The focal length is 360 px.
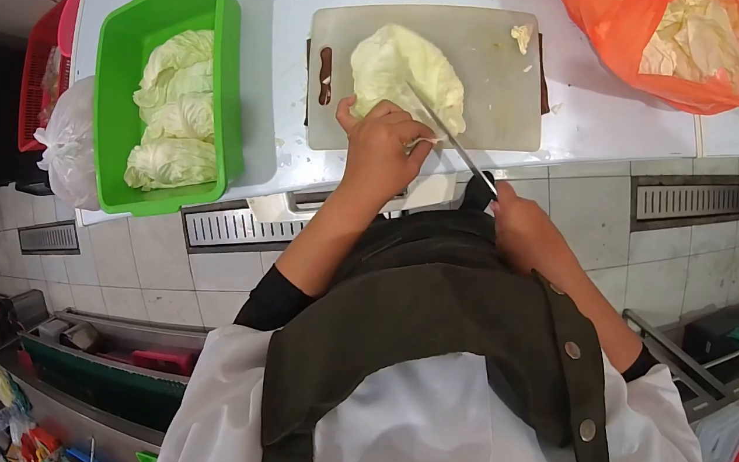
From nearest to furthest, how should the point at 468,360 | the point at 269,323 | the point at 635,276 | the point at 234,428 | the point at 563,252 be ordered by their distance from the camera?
1. the point at 234,428
2. the point at 468,360
3. the point at 563,252
4. the point at 269,323
5. the point at 635,276

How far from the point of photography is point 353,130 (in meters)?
0.374

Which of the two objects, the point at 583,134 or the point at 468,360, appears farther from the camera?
the point at 583,134

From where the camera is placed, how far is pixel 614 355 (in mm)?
285

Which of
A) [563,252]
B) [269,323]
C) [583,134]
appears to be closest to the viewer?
[563,252]

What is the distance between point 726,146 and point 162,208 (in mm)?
845

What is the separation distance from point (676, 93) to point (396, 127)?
0.317 metres

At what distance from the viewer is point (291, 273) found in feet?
1.219

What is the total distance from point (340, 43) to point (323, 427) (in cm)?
41.8

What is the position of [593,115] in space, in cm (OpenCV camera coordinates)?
(29.6, -15.6, 39.7)

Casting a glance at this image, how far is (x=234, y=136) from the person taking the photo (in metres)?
0.442

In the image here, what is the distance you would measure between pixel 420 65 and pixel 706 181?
5.932 ft

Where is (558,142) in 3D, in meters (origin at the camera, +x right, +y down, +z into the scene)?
(0.246, -0.117, 0.418)

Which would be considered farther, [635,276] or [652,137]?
[635,276]

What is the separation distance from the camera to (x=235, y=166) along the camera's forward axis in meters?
0.459

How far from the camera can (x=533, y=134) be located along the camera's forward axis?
0.406m

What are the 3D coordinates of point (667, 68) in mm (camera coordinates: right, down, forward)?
(335, -189, 276)

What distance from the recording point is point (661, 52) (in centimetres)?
27.6

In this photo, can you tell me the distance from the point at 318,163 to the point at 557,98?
0.327 m

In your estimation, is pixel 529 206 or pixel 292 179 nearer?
pixel 529 206

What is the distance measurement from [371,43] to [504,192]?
213 millimetres

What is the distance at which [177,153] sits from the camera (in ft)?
1.378

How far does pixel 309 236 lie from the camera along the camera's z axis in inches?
14.58
